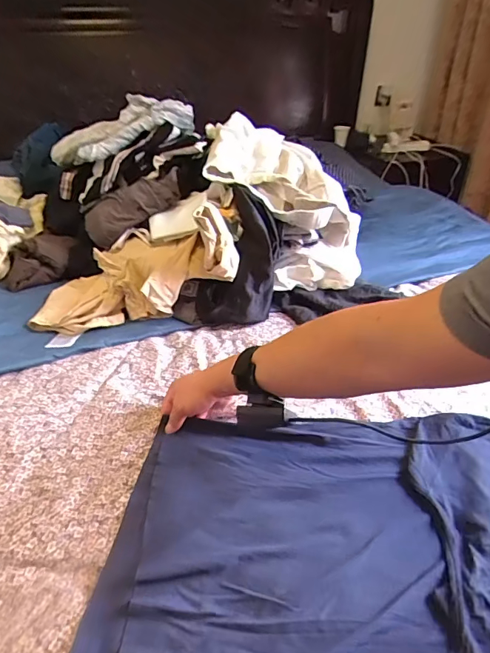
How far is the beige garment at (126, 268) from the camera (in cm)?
79.6
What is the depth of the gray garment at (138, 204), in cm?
87.1
